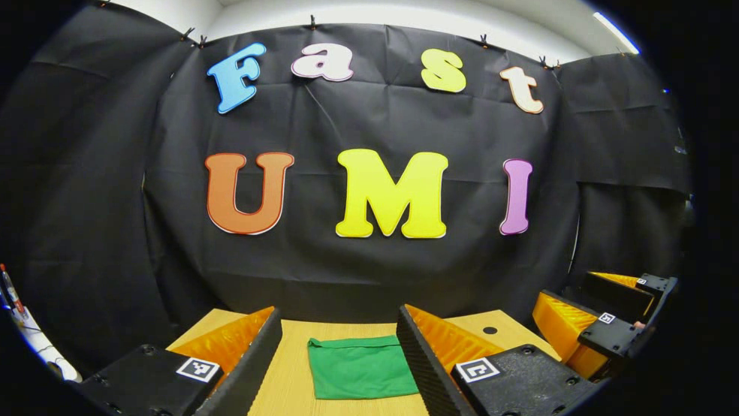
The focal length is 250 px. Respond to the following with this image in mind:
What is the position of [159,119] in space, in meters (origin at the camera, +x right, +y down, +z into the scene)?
(-0.761, -0.385, 0.572)

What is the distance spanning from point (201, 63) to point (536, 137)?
1.406 m

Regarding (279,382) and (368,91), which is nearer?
(279,382)

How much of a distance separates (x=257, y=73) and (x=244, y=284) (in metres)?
0.873

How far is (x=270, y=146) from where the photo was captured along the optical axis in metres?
0.714

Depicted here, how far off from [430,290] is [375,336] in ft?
0.814

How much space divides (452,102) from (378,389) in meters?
0.998

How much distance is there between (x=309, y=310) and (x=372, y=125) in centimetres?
71.0

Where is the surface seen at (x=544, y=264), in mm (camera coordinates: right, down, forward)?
(721, 251, 760)

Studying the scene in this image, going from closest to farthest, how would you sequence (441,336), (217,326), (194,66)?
(441,336) → (217,326) → (194,66)

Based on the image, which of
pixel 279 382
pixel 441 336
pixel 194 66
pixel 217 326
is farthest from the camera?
pixel 194 66

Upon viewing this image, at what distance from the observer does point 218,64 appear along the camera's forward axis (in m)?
0.670

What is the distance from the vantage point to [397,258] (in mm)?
712

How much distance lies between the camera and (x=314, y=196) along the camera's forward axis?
71.6 cm

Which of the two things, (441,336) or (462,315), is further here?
(462,315)

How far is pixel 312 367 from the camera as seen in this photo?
0.449 m

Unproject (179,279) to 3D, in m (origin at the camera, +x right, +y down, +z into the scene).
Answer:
(-0.679, 0.296, 0.632)

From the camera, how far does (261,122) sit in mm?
713

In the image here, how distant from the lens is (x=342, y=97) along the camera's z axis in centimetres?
72.5

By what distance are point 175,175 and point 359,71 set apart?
2.533 feet

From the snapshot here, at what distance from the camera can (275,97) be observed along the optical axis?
2.356ft

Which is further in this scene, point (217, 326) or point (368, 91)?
point (368, 91)

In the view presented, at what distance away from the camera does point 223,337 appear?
0.289 ft
